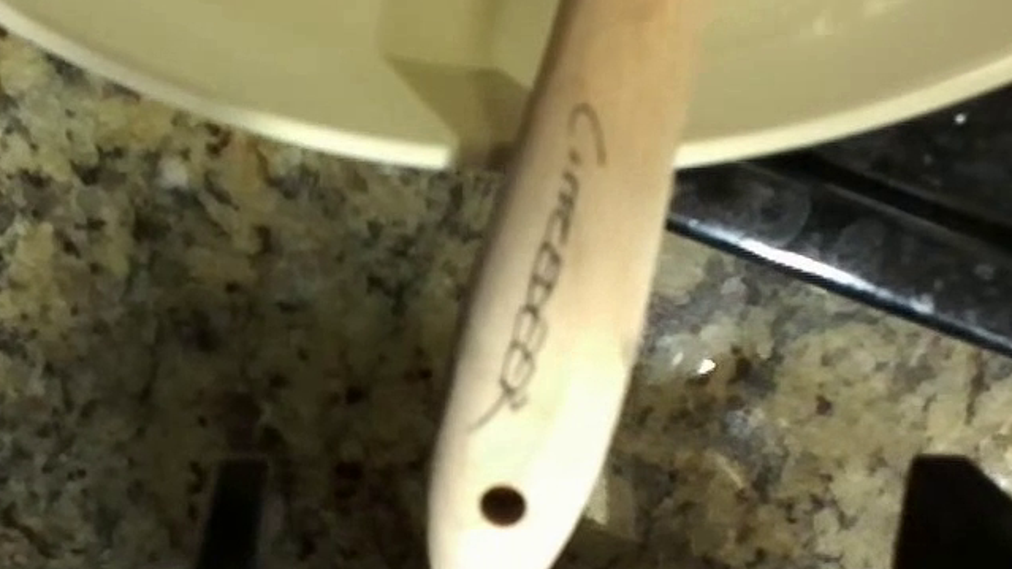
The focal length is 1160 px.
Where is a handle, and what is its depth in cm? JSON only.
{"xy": [569, 252], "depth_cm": 13.8}
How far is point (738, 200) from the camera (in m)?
0.214
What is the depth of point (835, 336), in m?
0.284
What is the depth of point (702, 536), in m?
0.310
